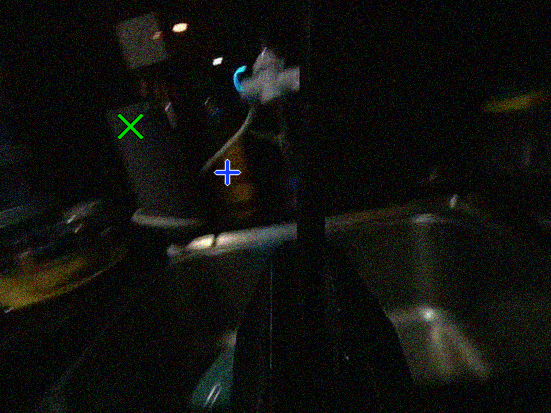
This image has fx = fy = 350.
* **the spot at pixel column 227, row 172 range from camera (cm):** 65.0
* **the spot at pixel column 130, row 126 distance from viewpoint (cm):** 57.2
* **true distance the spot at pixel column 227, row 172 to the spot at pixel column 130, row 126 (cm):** 18.3
